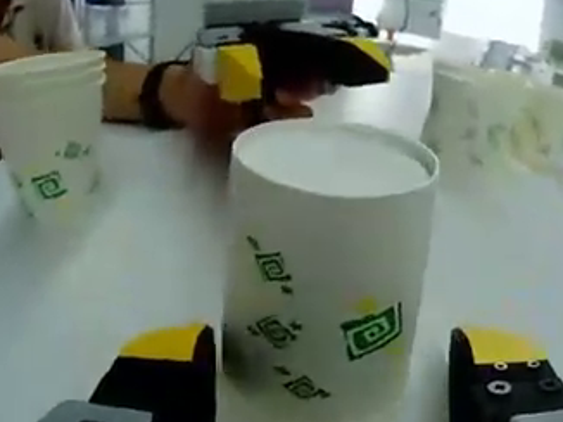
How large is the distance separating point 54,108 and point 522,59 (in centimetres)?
423.1

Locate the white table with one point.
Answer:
(14, 336)

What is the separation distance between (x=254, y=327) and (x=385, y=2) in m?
4.50

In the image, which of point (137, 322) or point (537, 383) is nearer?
point (537, 383)

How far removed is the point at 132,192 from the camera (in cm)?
23.4

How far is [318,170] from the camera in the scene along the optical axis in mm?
83

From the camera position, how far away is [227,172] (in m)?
0.27

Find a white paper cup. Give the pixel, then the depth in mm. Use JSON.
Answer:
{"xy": [327, 282], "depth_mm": 80}

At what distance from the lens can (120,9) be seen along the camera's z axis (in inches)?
97.78

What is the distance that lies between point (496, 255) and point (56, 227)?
0.795ft

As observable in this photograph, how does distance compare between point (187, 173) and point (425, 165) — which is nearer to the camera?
point (425, 165)

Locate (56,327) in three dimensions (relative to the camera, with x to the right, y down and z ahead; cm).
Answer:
(-9.5, 5.1, 12.7)

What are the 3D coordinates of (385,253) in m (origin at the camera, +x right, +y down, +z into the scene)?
(0.023, 0.010, 0.079)

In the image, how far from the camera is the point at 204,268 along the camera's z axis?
173mm

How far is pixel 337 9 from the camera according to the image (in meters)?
0.85

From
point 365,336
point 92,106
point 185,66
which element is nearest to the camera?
point 365,336

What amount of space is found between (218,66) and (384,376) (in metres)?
0.17

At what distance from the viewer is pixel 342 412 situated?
0.10m

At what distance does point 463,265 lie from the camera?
0.18 metres
